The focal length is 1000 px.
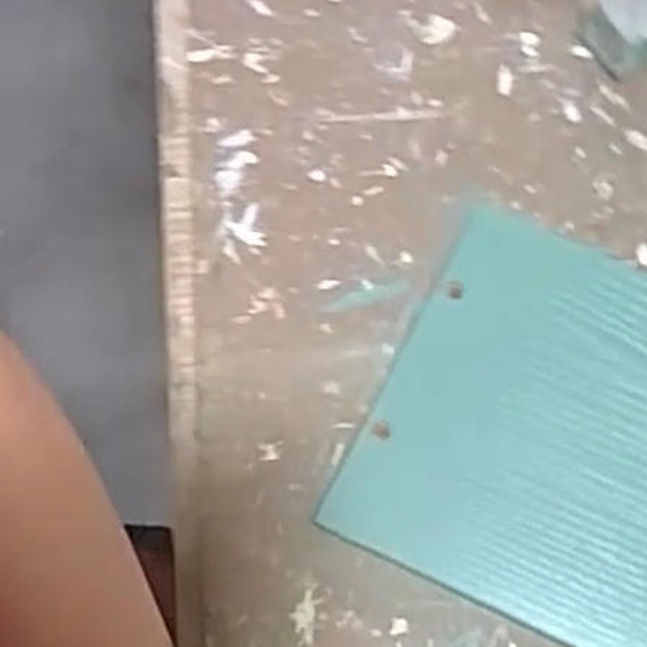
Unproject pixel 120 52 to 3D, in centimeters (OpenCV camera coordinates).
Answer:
(-31.3, -42.2, 165.8)

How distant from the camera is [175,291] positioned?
0.421 m

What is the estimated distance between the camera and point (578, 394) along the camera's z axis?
0.379 metres

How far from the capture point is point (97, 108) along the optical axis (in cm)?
164.2

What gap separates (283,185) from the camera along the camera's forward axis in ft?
1.413

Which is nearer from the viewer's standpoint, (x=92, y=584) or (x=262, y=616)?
(x=92, y=584)

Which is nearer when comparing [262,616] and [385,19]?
[262,616]

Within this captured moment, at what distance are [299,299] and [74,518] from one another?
16.8 centimetres

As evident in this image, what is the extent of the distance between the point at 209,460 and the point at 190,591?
5.0 cm

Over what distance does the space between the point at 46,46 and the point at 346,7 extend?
1.422 meters

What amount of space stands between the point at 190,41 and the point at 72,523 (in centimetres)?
26.7

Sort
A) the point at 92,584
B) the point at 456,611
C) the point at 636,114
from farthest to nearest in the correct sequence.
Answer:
the point at 636,114 > the point at 456,611 > the point at 92,584

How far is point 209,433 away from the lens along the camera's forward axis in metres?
0.391

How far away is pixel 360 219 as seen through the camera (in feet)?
1.382

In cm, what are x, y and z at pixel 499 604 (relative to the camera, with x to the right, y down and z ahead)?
(6.4, 10.2, 35.3)

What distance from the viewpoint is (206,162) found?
0.438 meters

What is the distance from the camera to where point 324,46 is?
45.6cm

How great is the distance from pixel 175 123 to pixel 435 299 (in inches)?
5.65

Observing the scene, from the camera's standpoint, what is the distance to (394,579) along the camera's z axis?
36.3cm

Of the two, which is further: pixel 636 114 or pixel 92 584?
pixel 636 114

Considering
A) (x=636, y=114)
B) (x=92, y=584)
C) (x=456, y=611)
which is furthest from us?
(x=636, y=114)

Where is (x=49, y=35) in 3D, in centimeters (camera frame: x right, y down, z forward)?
(-44.9, -47.6, 177.2)

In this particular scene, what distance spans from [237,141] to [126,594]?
22.9 centimetres
